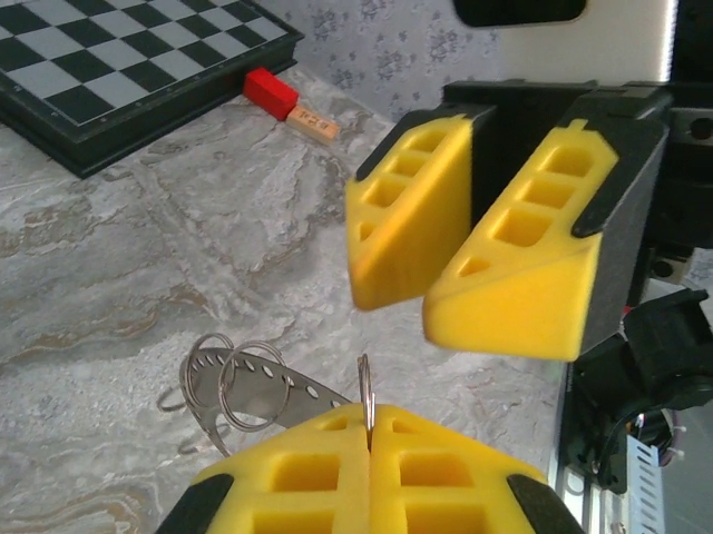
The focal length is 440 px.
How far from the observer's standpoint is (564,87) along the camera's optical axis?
0.13 m

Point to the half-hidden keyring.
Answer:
(363,387)

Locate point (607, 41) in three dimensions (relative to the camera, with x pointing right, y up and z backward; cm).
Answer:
(7.1, 6.6, -12.5)

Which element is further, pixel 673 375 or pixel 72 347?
pixel 673 375

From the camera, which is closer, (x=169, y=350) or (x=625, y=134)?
(x=625, y=134)

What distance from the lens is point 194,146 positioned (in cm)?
46.3

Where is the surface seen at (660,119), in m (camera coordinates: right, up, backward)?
(0.077, 0.038, -0.112)

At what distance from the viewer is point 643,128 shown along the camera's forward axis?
0.10 metres

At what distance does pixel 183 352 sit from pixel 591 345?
0.31 metres

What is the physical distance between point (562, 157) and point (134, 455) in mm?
311

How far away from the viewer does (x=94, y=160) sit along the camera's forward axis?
15.57 inches

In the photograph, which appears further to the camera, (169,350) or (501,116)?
(169,350)

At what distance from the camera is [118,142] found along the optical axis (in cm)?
40.7

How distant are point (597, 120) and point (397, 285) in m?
0.07

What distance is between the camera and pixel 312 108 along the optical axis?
57.8 cm

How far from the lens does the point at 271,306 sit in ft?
1.28

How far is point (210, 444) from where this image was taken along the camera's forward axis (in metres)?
0.31

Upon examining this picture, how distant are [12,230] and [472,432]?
419 millimetres
